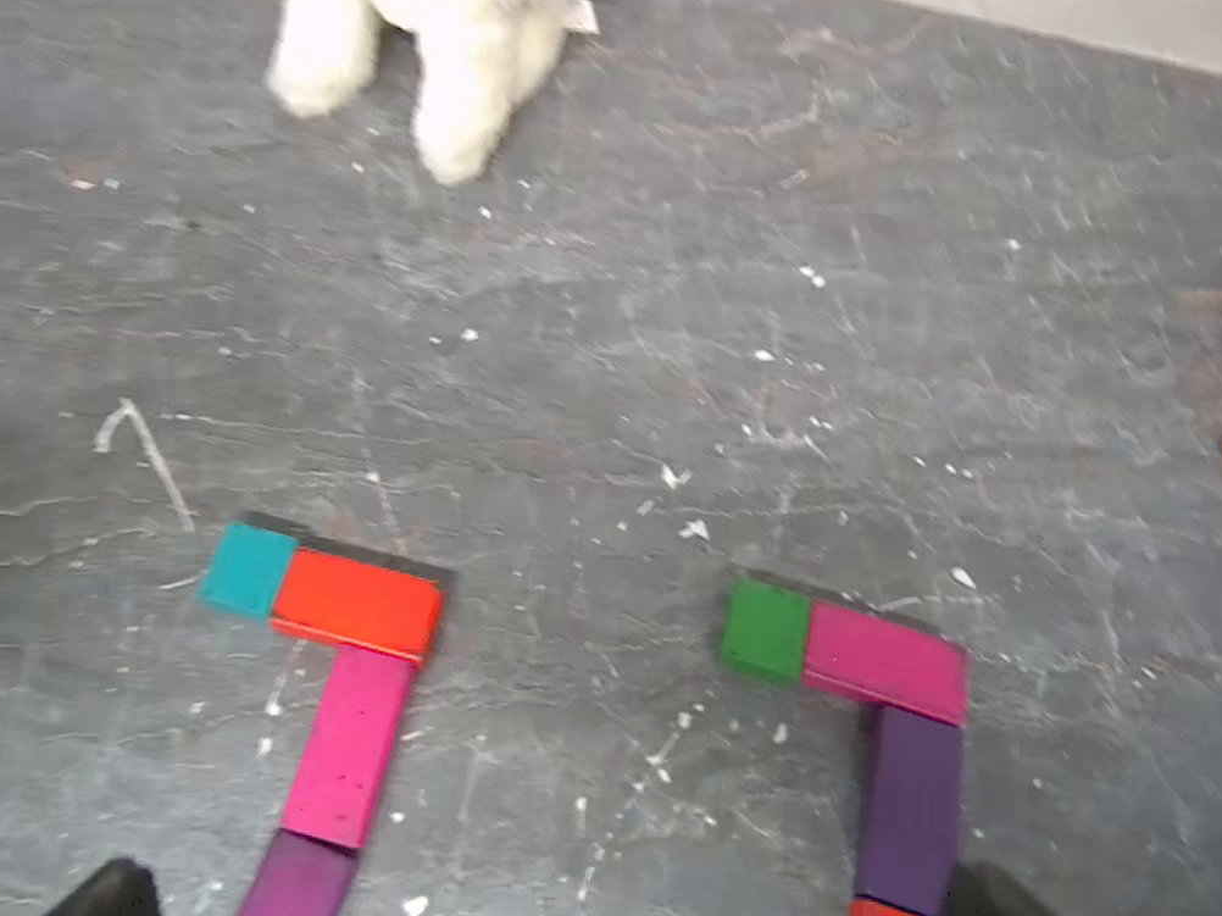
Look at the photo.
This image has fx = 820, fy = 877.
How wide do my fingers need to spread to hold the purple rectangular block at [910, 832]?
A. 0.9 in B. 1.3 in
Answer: B
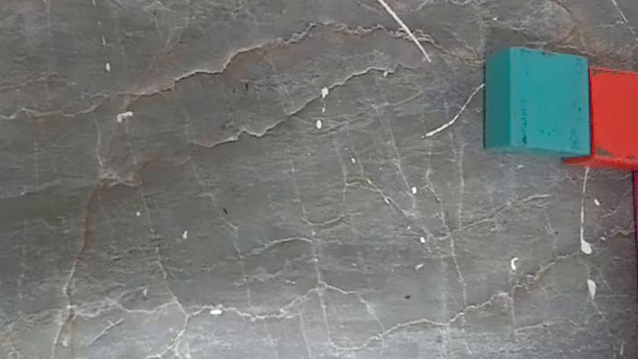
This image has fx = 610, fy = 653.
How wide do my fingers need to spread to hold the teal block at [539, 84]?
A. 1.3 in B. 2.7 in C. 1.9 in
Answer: A
